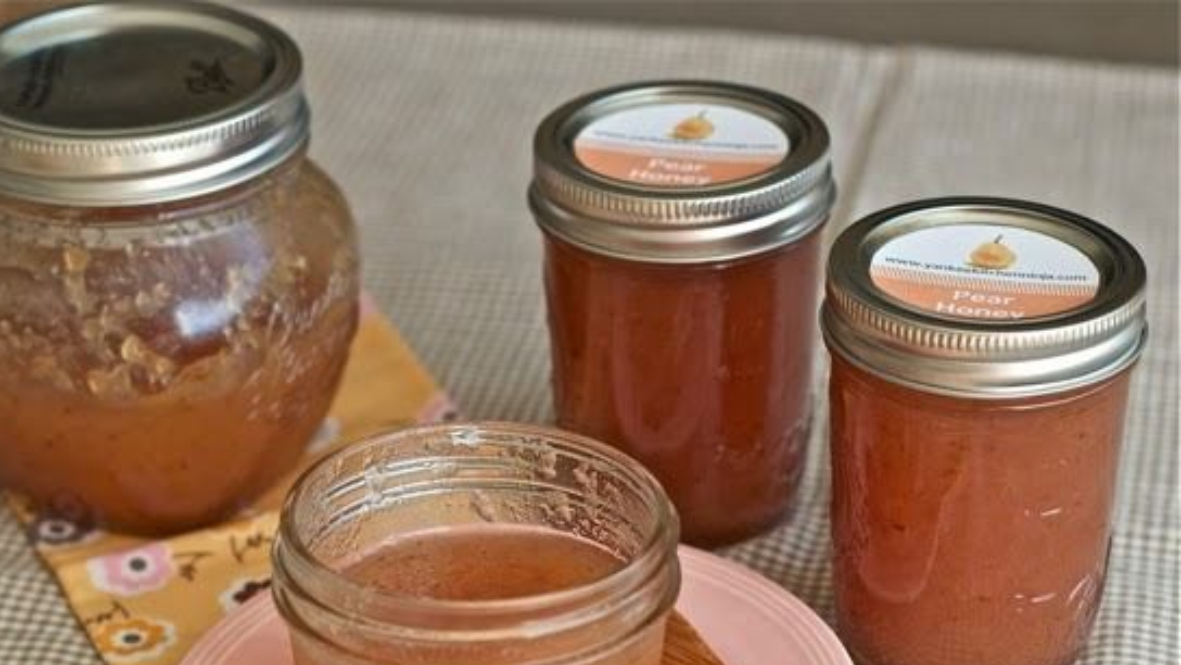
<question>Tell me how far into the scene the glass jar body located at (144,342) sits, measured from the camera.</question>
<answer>0.791 metres</answer>
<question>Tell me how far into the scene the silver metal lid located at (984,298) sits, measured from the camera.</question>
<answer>0.721 metres</answer>
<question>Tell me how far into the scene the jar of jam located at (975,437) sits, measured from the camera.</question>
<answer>0.712 metres</answer>
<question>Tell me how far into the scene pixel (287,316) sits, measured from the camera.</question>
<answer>0.810 metres</answer>
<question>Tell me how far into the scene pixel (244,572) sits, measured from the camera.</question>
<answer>0.816 metres</answer>
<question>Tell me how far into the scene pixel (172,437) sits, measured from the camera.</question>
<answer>0.809 metres</answer>
